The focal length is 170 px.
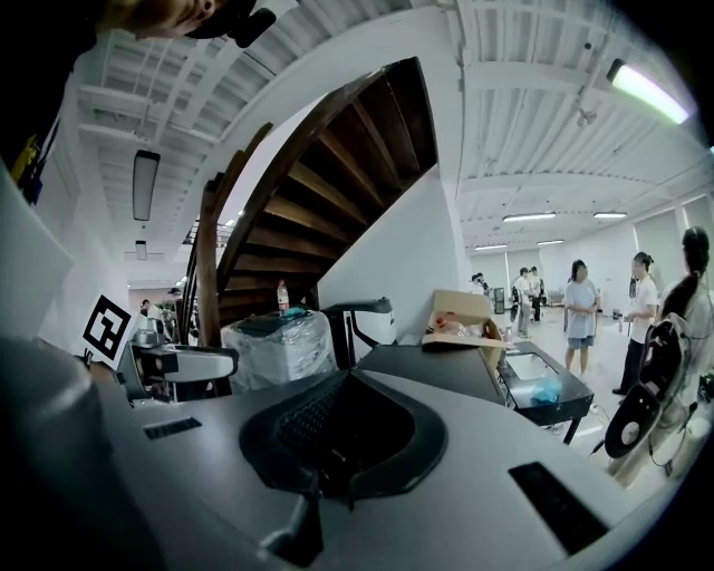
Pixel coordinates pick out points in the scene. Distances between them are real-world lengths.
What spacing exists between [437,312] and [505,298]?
5369mm

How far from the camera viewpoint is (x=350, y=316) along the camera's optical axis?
1.461 meters

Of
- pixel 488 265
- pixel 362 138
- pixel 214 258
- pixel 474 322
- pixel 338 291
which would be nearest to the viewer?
pixel 362 138

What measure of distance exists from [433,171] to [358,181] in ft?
3.297

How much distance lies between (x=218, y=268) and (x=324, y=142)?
1.275 metres

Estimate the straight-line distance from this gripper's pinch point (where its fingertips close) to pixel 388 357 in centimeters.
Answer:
80.2

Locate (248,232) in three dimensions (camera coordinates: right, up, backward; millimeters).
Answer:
(-700, 360, -982)

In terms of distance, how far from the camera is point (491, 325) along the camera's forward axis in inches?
46.28

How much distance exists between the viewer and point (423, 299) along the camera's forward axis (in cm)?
170.9

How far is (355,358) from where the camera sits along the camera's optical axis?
4.660 ft

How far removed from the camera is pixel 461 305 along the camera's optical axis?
1.440m

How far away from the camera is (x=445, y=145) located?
107.4 cm

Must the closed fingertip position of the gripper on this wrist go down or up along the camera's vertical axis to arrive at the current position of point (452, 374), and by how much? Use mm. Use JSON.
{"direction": "down", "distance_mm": 283}

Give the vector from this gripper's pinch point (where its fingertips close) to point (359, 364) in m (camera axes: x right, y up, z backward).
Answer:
(0.034, -0.321, -0.668)

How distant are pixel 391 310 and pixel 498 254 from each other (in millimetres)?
5563

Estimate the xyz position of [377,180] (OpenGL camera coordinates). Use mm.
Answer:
(222, 1013, -1438)

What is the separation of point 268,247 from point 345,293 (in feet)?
3.555

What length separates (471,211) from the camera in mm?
2800

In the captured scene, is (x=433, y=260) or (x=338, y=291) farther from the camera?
(x=338, y=291)

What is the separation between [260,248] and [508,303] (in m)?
6.913

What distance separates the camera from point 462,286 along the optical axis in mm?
1632

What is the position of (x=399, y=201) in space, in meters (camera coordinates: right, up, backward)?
(0.502, 0.942, -1.708)

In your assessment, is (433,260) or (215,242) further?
(433,260)

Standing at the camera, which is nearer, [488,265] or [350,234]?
[350,234]

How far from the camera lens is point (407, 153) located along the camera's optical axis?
1.234m

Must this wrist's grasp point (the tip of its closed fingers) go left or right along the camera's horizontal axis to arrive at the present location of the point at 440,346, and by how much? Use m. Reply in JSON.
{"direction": "right", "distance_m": 0.484}

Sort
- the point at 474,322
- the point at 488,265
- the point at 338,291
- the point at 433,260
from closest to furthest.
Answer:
the point at 474,322 < the point at 433,260 < the point at 338,291 < the point at 488,265
